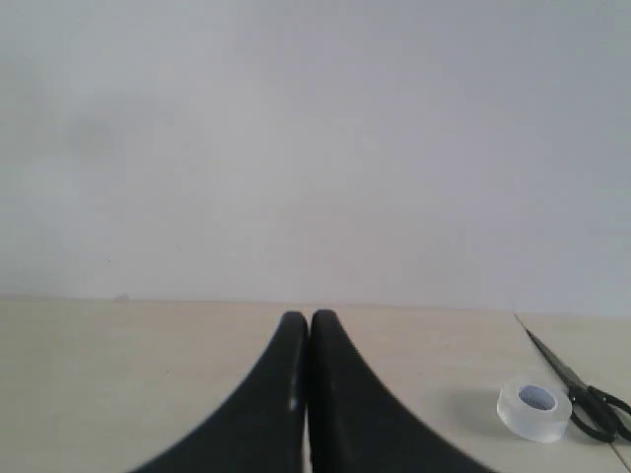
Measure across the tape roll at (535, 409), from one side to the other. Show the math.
Real size: about 6.4 cm
Edges: (524, 436), (542, 383)
Size in the image = sqrt((542 - 524)^2 + (436 - 383)^2) = 56 px
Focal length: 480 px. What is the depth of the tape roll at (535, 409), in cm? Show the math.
Depth = focal length * real size / size in the image = 480 * 6.4 / 56 = 54.9 cm
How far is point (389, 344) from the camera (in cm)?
64.4
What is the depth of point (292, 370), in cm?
8.8
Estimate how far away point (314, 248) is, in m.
0.679
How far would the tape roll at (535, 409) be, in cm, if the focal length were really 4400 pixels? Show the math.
Depth = focal length * real size / size in the image = 4400 * 6.4 / 56 = 502.9 cm
